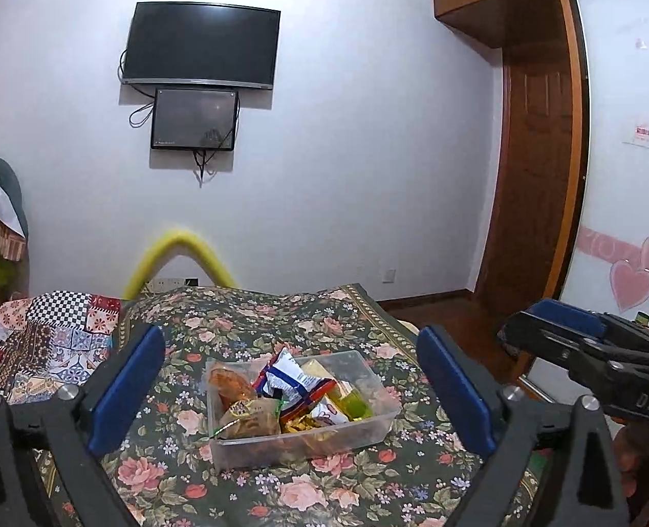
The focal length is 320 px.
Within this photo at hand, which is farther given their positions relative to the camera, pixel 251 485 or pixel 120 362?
pixel 251 485

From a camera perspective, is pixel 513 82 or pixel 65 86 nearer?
pixel 65 86

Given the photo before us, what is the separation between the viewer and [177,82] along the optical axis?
44.12 inches

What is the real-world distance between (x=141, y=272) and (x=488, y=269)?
2.324 meters

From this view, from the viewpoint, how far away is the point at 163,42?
101.7 centimetres

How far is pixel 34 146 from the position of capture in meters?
0.961

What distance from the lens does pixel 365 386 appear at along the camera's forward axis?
19.20 inches

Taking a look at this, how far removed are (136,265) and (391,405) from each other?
143.9 cm

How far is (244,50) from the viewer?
1.182 metres

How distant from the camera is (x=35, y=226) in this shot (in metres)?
1.084

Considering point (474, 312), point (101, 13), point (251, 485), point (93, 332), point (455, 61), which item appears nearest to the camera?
point (251, 485)

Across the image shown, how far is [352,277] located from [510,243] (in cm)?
120.1

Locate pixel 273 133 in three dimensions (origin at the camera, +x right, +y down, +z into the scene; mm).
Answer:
(-244, -638, 1444)

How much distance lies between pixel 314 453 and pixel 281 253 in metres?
1.370

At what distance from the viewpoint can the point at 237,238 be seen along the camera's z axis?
1.561m

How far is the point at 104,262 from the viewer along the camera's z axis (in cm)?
131.3

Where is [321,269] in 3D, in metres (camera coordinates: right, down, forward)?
(-0.019, 0.034, 1.817)

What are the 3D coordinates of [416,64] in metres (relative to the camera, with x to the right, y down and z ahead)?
(0.602, -1.195, 1.594)

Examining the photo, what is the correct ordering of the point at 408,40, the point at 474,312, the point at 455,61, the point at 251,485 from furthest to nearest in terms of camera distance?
the point at 474,312
the point at 455,61
the point at 408,40
the point at 251,485

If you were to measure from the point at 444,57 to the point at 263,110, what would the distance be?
50.88 inches

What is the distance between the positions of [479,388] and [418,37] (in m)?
2.116

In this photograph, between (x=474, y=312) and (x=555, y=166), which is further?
(x=474, y=312)

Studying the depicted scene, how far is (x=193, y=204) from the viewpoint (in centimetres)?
141.4
